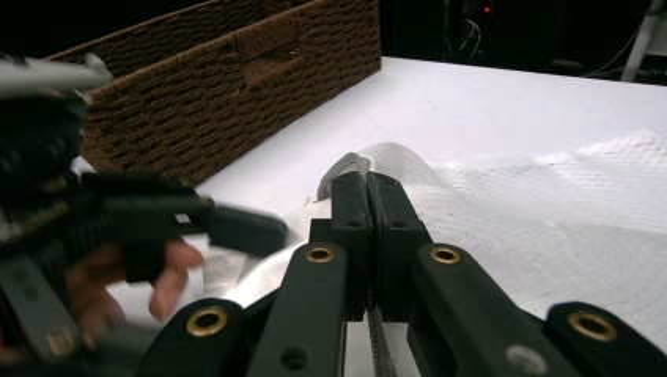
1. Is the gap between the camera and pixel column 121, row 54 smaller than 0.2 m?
No.
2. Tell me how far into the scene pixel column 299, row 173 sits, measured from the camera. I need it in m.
~0.34 m.
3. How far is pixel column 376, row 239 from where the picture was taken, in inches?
~3 in.
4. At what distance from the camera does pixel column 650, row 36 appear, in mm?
~1198 mm.
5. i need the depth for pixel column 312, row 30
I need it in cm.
~39 cm.
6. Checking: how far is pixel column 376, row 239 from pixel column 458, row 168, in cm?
~24 cm.
